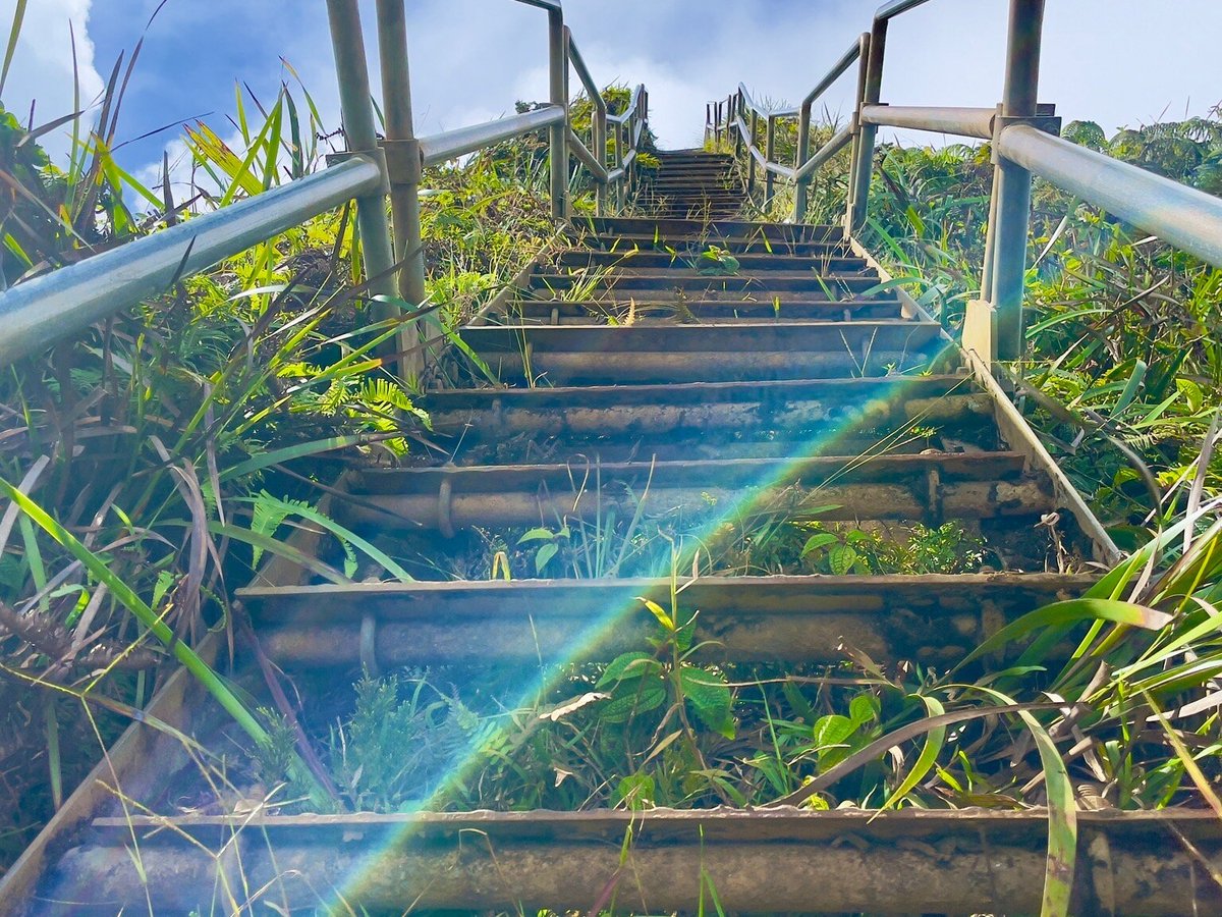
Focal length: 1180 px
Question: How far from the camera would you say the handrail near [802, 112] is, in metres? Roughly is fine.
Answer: 3.8 metres.

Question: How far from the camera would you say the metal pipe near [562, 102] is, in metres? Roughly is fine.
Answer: 3.1 metres.

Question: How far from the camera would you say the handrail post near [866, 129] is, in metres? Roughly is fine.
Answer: 2.9 metres.

